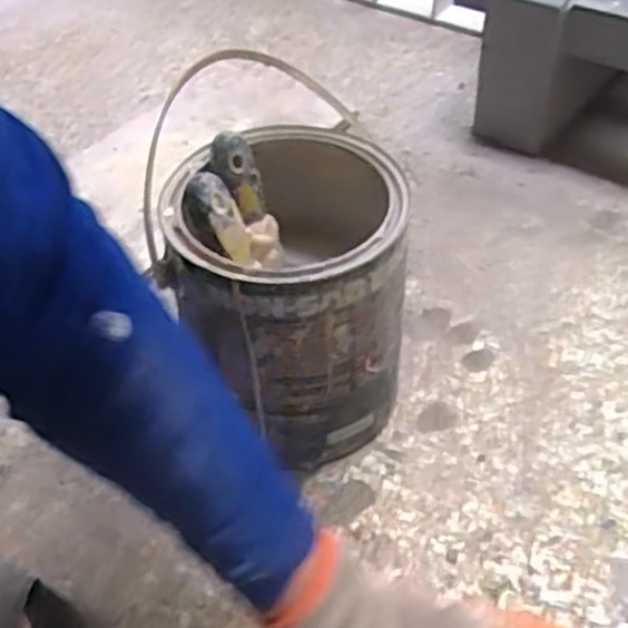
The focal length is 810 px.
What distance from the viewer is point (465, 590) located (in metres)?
0.537

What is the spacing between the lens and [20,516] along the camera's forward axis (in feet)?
1.922

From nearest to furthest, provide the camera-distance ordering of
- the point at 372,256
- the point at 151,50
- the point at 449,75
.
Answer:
the point at 372,256 < the point at 449,75 < the point at 151,50

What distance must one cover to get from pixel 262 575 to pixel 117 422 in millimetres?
117

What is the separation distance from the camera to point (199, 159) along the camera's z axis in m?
0.563

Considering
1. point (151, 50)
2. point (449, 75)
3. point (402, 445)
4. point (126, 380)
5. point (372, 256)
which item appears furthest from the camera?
point (151, 50)

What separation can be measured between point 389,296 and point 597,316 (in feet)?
0.849

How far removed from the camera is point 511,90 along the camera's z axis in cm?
83.3

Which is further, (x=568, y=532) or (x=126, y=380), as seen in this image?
(x=568, y=532)

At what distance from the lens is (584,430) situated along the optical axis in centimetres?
62.1

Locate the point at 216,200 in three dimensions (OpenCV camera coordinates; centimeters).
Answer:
(-6.6, -7.7, 53.7)

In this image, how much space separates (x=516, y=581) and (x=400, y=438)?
0.129 meters

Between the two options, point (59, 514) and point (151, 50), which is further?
point (151, 50)

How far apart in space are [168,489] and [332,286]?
153 mm

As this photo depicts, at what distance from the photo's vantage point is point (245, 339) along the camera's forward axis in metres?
0.512

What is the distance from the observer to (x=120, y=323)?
1.172ft

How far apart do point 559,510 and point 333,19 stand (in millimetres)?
772

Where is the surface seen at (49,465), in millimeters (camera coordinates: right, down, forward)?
(-200, 114, 614)

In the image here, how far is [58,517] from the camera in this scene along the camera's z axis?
58.4cm

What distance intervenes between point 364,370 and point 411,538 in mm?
119

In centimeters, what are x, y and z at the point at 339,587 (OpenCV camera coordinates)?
(1.3, 14.8, 45.6)

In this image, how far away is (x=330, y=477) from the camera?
599 mm

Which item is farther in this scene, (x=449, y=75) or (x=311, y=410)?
(x=449, y=75)
